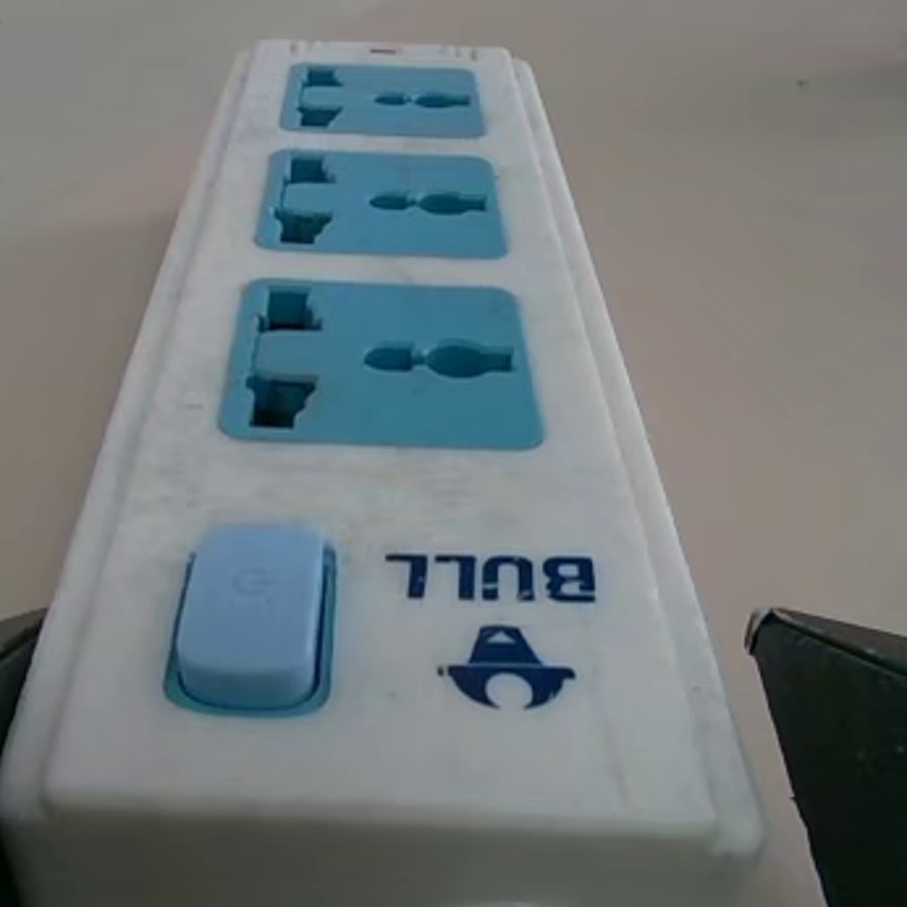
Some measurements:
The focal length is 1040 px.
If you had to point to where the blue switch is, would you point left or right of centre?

left

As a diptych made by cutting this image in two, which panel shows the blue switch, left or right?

left

